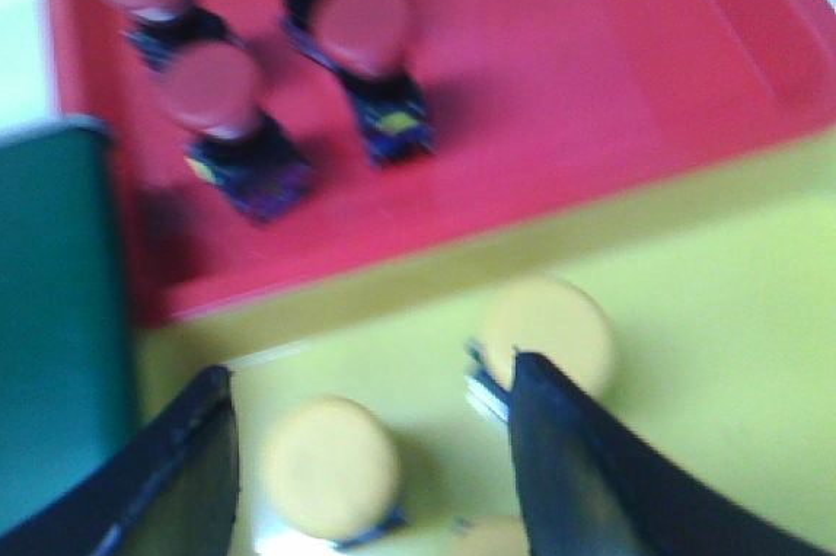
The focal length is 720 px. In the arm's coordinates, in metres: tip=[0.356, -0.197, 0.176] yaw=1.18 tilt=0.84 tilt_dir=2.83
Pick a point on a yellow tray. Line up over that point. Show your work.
Yellow tray: at (708, 265)
Spot straight below the gripper: (425, 514)
Error right in the image ≈ 0.119 m
Error up in the image ≈ 0.090 m
Image right, in the arm's axes = (cos(yaw), sin(yaw)) = (cos(1.18), sin(1.18)) = (0.381, 0.925)
Image up, in the arm's axes = (-sin(yaw), cos(yaw)) = (-0.925, 0.381)
Move = error right · image right + error up · image up = 0.119 · (0.381, 0.925) + 0.090 · (-0.925, 0.381) = (-0.038, 0.144) m
New position = tip + move = (0.356, -0.197) + (-0.038, 0.144) = (0.318, -0.053) m
Distance to move = √((-0.038)² + 0.144²) = 0.149 m
Lined up before the move (within 0.02 m)? 0.149 ≥ 0.02, so no
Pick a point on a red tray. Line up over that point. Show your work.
Red tray: at (621, 38)
Spot straight below the gripper: (425, 514)
Error right in the image ≈ 0.102 m
Error up in the image ≈ 0.203 m
Image right, in the arm's axes = (cos(yaw), sin(yaw)) = (cos(1.18), sin(1.18)) = (0.381, 0.925)
Image up, in the arm's axes = (-sin(yaw), cos(yaw)) = (-0.925, 0.381)
Move = error right · image right + error up · image up = 0.102 · (0.381, 0.925) + 0.203 · (-0.925, 0.381) = (-0.149, 0.172) m
New position = tip + move = (0.356, -0.197) + (-0.149, 0.172) = (0.207, -0.025) m
Distance to move = √((-0.149)² + 0.172²) = 0.228 m
Lined up before the move (within 0.02 m)? 0.228 ≥ 0.02, so no
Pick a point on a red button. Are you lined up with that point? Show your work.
Red button: at (213, 83)
Spot straight below the gripper: (425, 514)
Error right in the image ≈ -0.065 m
Error up in the image ≈ 0.137 m
Image right, in the arm's axes = (cos(yaw), sin(yaw)) = (cos(1.18), sin(1.18)) = (0.381, 0.925)
Image up, in the arm's axes = (-sin(yaw), cos(yaw)) = (-0.925, 0.381)
Move = error right · image right + error up · image up = -0.065 · (0.381, 0.925) + 0.137 · (-0.925, 0.381) = (-0.151, -0.008) m
New position = tip + move = (0.356, -0.197) + (-0.151, -0.008) = (0.205, -0.205) m
Distance to move = √((-0.151)² + (-0.008)²) = 0.151 m
Lined up (within 0.02 m)? 0.151 ≥ 0.02, so no
